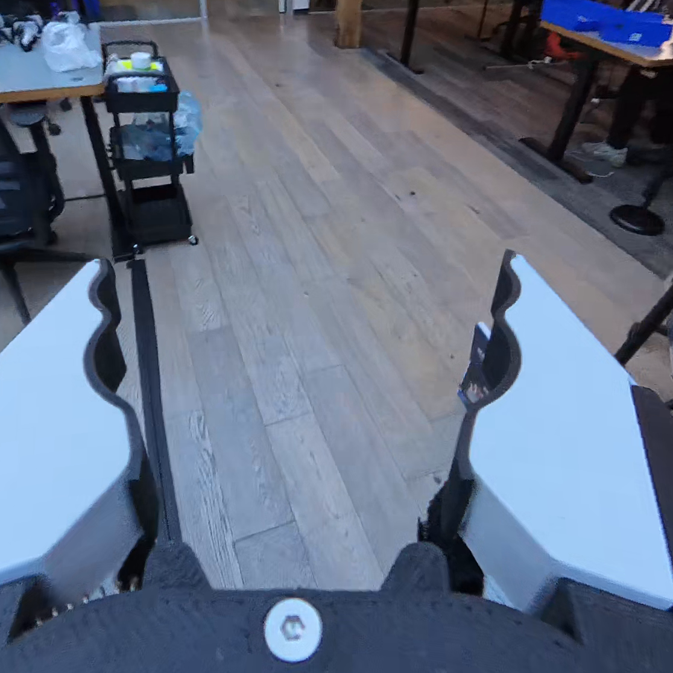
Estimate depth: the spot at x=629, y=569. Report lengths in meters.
0.064 m
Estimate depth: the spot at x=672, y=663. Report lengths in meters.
0.057 m
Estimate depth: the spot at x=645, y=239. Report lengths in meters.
2.397 m
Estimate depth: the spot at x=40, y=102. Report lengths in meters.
1.389 m
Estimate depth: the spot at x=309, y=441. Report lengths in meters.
1.498 m
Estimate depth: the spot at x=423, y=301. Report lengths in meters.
1.967 m
